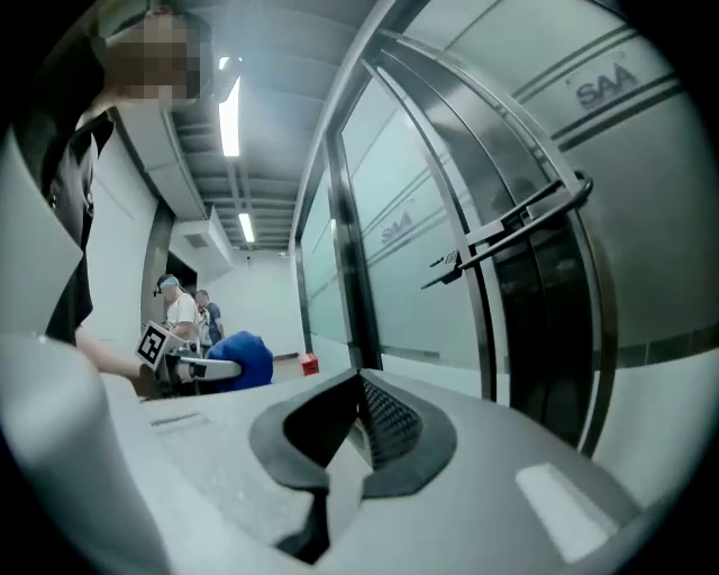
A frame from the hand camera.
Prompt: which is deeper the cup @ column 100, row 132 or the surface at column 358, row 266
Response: Cup not found.

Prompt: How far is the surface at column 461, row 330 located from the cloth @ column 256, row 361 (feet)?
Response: 1.7

